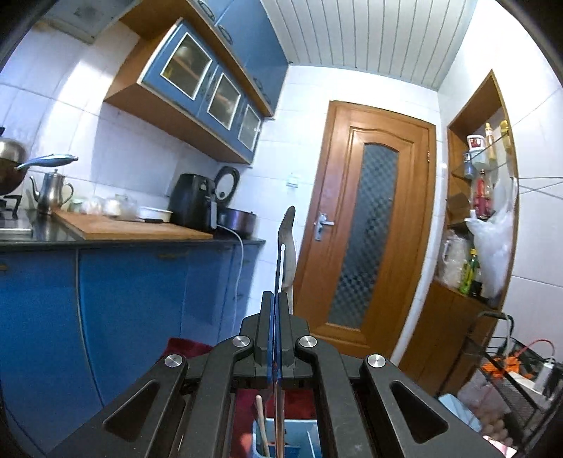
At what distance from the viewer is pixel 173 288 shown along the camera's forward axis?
0.735m

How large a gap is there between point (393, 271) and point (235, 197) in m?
1.247

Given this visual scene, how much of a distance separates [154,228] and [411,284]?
149.9 centimetres

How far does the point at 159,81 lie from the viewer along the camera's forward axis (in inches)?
22.96

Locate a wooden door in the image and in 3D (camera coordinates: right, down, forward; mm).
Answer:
(366, 225), at (583, -104, 1339)

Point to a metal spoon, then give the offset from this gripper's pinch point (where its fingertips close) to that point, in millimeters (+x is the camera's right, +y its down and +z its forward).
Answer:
[285, 246], offset (6, -31, 4)

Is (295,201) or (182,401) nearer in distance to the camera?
(182,401)

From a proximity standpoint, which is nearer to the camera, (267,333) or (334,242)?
(267,333)

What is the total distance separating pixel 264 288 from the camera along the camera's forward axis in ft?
5.052

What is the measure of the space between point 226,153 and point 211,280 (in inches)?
33.14

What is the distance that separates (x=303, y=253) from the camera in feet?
4.724

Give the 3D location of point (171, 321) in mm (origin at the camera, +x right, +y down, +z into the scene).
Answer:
(-416, 316, 745)

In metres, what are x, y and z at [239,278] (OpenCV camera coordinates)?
(-0.231, 0.232, 1.329)

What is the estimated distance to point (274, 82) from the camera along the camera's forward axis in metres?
1.324

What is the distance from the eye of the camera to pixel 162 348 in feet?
2.312

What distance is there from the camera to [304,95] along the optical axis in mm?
1444

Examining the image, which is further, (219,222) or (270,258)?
(270,258)

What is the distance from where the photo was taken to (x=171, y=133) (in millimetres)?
1052

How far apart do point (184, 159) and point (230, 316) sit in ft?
3.444

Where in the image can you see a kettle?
(53, 190)
